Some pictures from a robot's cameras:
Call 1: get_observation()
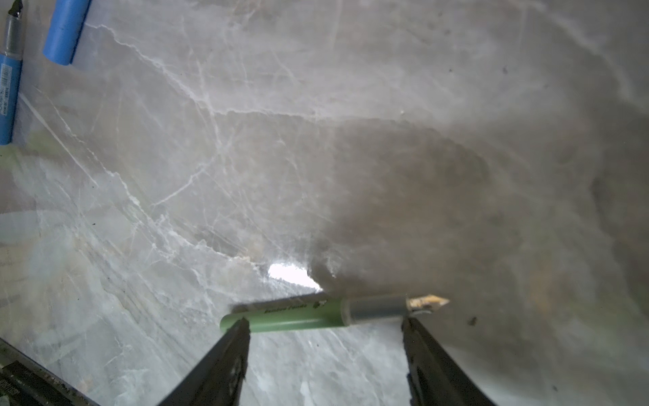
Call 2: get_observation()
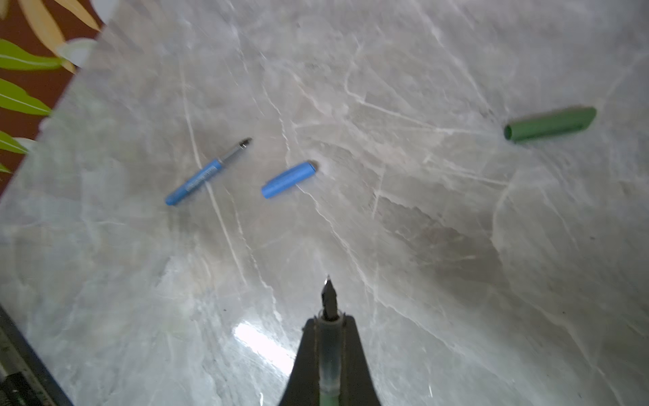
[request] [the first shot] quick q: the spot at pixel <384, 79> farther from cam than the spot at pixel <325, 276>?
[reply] No.
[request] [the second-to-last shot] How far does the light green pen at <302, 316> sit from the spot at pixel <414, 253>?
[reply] 63 mm.
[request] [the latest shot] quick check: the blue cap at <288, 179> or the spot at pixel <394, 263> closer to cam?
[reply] The spot at pixel <394, 263>.
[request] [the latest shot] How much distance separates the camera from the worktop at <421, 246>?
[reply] 192 mm.
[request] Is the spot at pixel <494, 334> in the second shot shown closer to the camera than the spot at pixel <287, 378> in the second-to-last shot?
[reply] No.
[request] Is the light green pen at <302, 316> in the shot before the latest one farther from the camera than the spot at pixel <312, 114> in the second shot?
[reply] No.
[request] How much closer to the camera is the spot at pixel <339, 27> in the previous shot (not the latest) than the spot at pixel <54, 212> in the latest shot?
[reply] 225 mm.
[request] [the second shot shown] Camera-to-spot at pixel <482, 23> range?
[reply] 222 mm.
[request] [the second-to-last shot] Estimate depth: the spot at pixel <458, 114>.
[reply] 88 mm.
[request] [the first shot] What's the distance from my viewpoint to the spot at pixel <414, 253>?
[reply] 100 mm.
